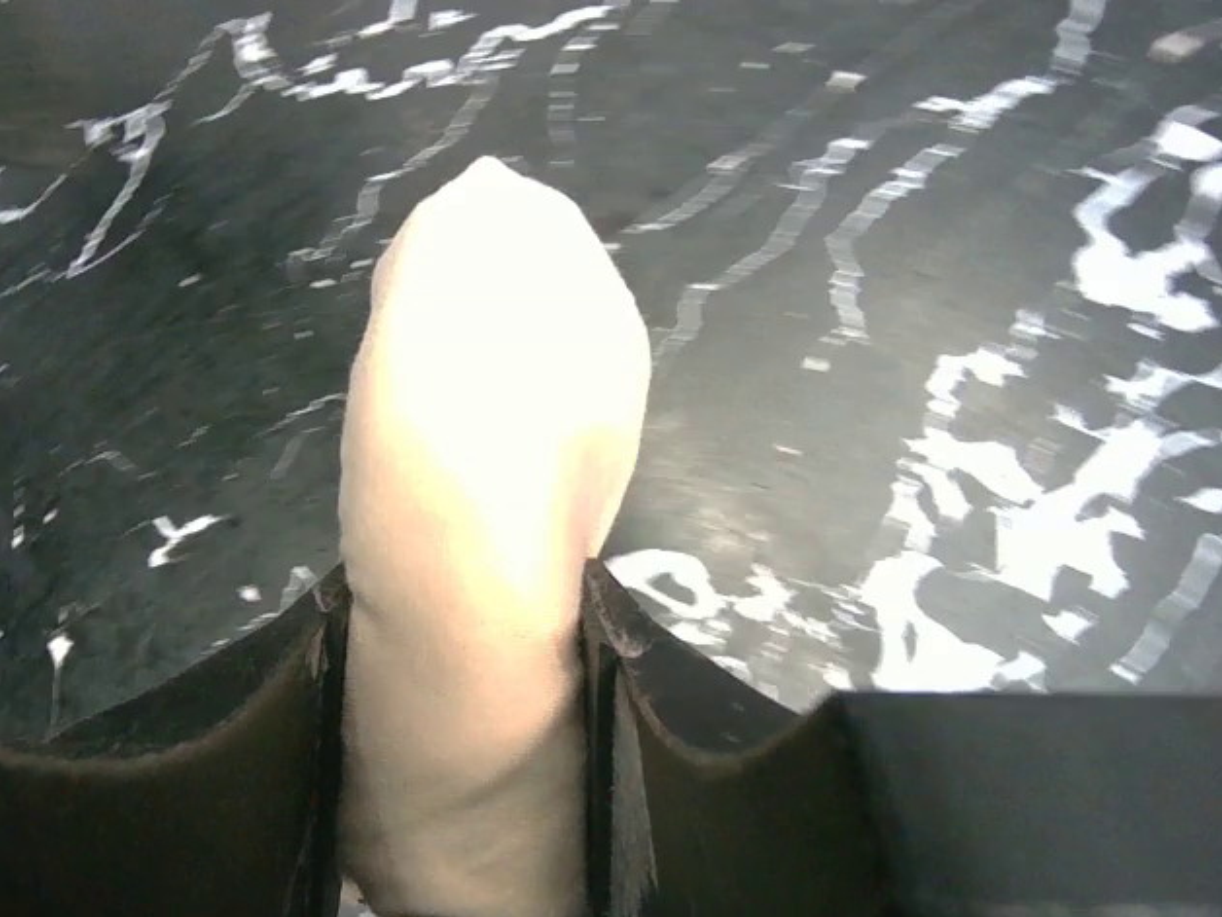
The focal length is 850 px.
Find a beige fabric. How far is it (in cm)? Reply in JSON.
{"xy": [503, 359], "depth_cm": 11.5}
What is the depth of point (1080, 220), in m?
0.163
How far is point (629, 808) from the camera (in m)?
0.074
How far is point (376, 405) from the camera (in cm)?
11.6
